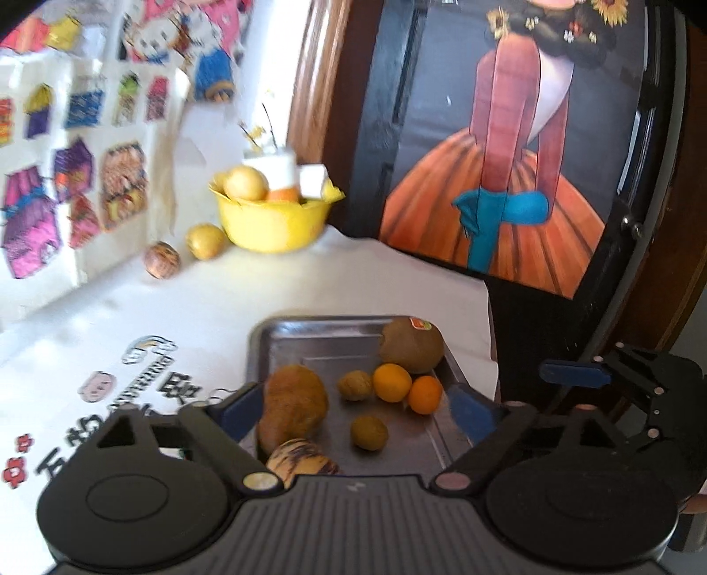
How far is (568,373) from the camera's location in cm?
20.1

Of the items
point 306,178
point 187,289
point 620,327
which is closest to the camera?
point 187,289

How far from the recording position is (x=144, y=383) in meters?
0.25

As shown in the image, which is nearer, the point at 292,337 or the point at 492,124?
the point at 292,337

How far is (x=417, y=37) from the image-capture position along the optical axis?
562mm

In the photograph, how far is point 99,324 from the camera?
288 mm

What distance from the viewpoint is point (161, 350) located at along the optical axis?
28.5 centimetres

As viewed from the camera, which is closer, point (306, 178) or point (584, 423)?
point (584, 423)

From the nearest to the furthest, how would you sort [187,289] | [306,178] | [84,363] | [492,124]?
[84,363] → [187,289] → [306,178] → [492,124]

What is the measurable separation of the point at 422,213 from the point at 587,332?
65.6 centimetres

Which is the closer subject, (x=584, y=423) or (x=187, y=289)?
(x=584, y=423)

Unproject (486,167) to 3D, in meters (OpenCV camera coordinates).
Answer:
(0.314, -0.331, 0.694)

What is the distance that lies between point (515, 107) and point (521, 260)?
401 mm

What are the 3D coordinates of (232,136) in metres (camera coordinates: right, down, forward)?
(-0.214, -0.293, 0.486)

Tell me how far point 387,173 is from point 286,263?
1.372 ft

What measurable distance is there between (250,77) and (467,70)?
0.48 m

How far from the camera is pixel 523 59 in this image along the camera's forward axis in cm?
53.0

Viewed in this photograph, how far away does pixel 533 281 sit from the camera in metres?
0.81

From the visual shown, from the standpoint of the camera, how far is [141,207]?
1.163ft

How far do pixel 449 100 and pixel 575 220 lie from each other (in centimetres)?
44.6

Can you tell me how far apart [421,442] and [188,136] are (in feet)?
1.64

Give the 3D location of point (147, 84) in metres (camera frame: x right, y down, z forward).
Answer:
(-0.258, -0.272, 0.272)

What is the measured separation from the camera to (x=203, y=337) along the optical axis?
0.32 metres
